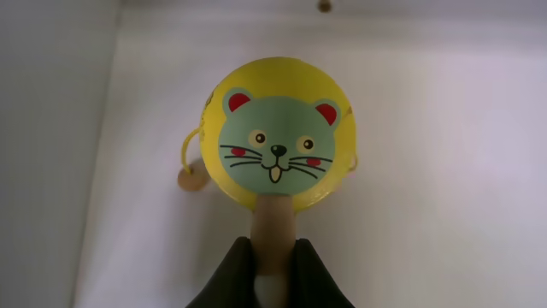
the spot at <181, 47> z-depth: 5.8 inches
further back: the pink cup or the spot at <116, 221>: not found
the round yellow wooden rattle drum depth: 3.9 inches
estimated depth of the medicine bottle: not in this picture
